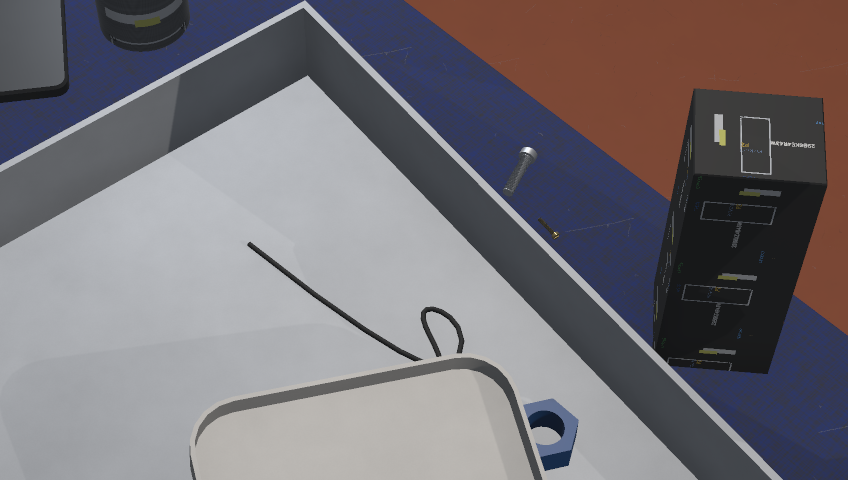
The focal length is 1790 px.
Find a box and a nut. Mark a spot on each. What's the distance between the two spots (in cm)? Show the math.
Box: pixel (737, 228), depth ≈ 104.8 cm
Nut: pixel (560, 424), depth ≈ 113.0 cm
Difference across the image ≈ 15.7 cm
Depth difference = 113.0 − 104.8 = 8.2 cm
Distance = √(difference across the image² + depth difference²) = √(15.7² + 8.2²) = 17.7 cm
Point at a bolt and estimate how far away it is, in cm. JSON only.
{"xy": [520, 169], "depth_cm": 125.8}
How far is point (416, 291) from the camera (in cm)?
120.4
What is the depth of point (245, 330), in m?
1.184
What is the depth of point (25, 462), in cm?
112.4
